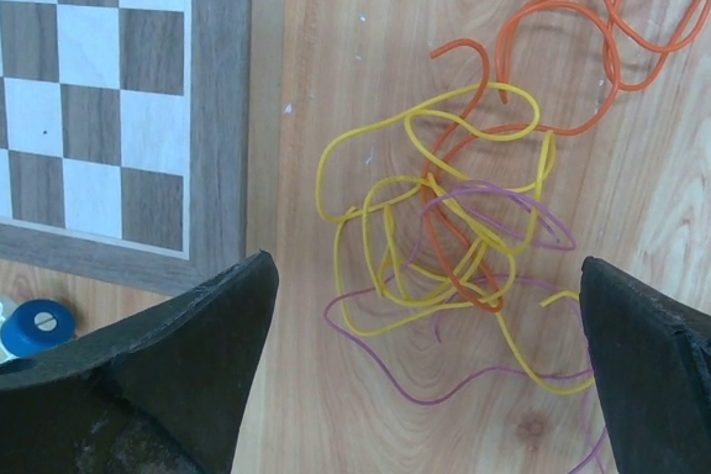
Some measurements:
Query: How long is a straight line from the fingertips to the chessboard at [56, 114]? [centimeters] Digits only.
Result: 17.7
